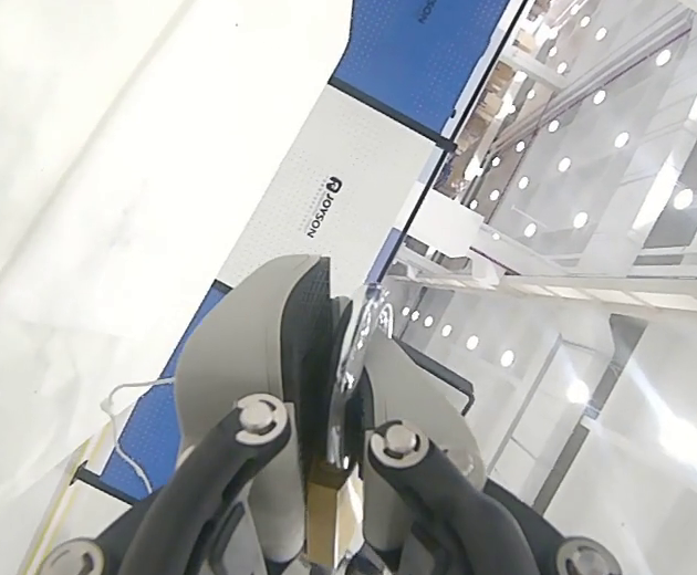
What is the depth value of point x=139, y=263?
Answer:
approx. 1.3 feet
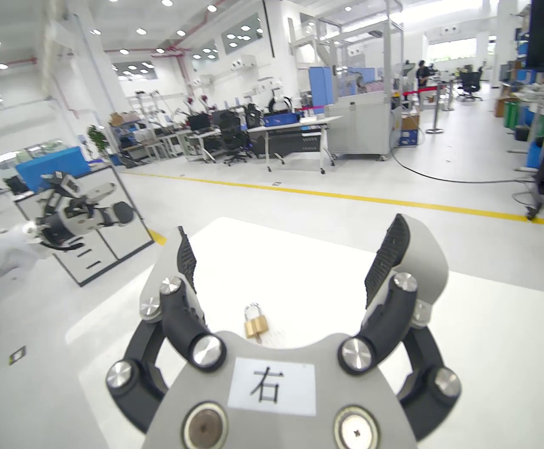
What is the depth value of point x=181, y=62?
Answer:
approx. 21.4 feet
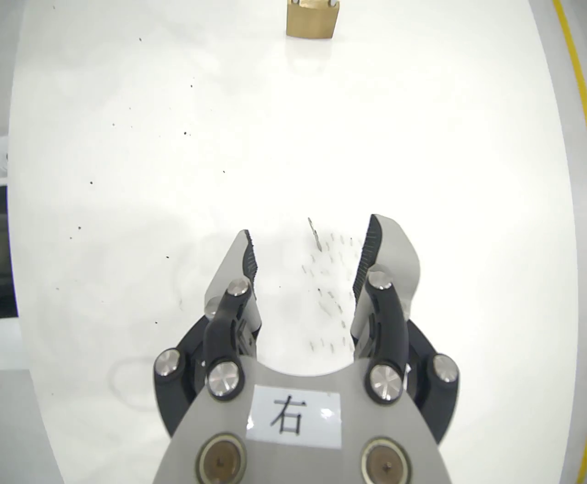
What is the depth value of point x=195, y=88?
Answer:
approx. 0.6 feet
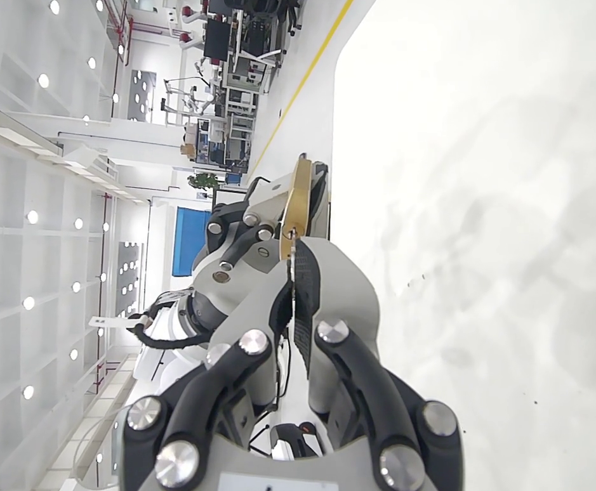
What is the depth value of point x=490, y=442?
Answer:
approx. 0.7 feet
